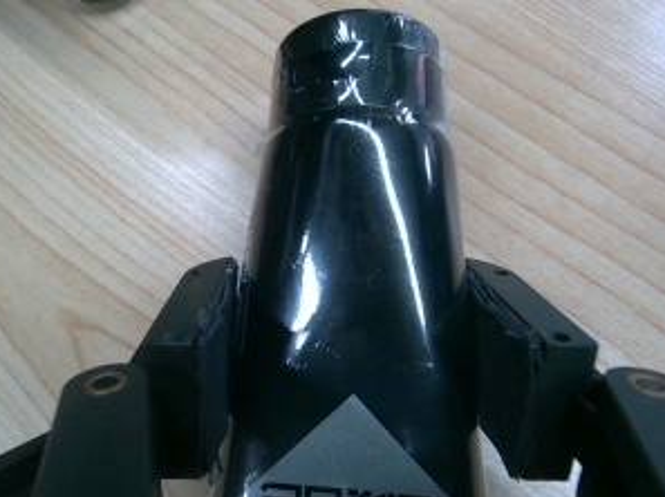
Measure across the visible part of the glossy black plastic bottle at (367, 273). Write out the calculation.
Physical size ≈ 3.7 cm
Endpoints: (245, 273), (462, 273)
Size in pixels = 462 − 245 = 217 px
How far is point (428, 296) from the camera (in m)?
0.078
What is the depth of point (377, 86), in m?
0.084
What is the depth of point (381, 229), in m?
0.079
